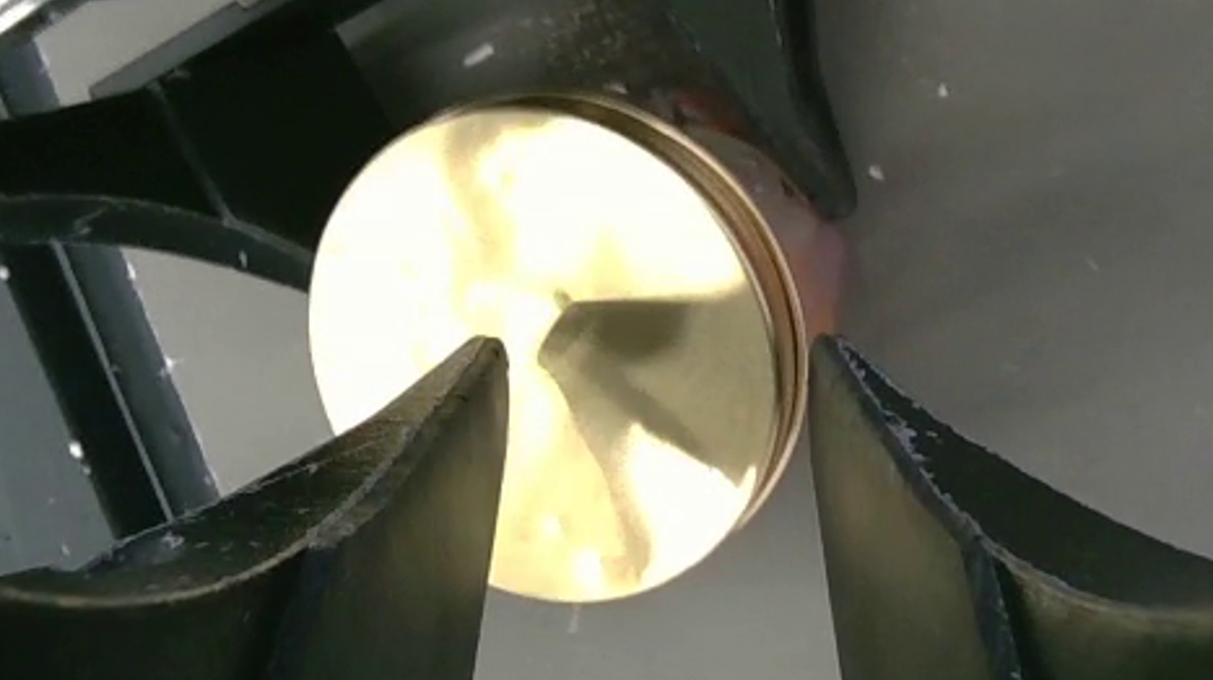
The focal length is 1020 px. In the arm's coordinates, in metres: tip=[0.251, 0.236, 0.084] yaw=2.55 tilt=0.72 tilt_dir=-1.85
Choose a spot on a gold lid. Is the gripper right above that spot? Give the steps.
Gold lid: pixel (559, 237)
Where the gripper would land: (661, 360)
Offset right in the picture ≈ -0.017 m
Offset up in the picture ≈ 0.018 m
Picture right, in the arm's axes = (cos(yaw), sin(yaw)) = (cos(2.55), sin(2.55)) = (-0.830, 0.558)
Picture up, in the arm's axes = (-sin(yaw), cos(yaw)) = (-0.558, -0.830)
Move = offset right × picture right + offset up × picture up = -0.017 × (-0.830, 0.558) + 0.018 × (-0.558, -0.830) = (0.004, -0.024) m
Target = tip + move = (0.251, 0.236) + (0.004, -0.024) = (0.255, 0.212) m
Distance to move = √(0.004² + (-0.024)²) = 0.024 m
Lined up (within 0.02 m)? 0.024 ≥ 0.02, so no
